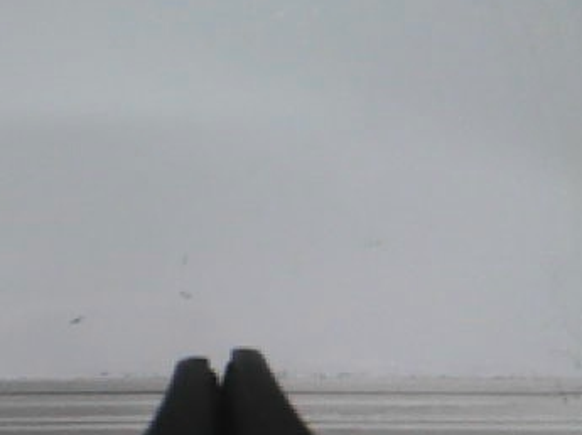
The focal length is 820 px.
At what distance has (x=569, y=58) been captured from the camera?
0.217 meters

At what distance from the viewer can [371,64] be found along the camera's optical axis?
0.209 meters

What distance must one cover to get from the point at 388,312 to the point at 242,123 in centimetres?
5.7

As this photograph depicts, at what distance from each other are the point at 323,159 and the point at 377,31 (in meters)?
0.036

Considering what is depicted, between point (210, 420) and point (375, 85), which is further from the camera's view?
point (375, 85)

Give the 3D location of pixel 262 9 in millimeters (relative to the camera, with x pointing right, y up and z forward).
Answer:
(-7, 52, 204)

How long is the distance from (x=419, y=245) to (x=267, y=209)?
0.121 ft

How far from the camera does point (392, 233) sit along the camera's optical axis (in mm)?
200

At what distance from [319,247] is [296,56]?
48 mm

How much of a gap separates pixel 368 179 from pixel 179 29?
0.059 metres

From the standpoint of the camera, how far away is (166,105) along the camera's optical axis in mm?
199

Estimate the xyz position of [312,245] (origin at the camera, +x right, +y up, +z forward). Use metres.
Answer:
(0.005, -0.007, 0.198)

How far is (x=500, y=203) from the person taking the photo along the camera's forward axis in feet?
0.674

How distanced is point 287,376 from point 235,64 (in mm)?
76

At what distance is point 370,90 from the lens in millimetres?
208

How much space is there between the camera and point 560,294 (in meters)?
0.196

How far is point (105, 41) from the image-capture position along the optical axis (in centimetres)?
20.1

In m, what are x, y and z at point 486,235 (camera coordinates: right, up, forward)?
(0.046, -0.004, 0.202)

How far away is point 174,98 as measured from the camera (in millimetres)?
199

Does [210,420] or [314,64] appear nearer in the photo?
[210,420]

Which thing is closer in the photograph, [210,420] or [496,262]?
[210,420]
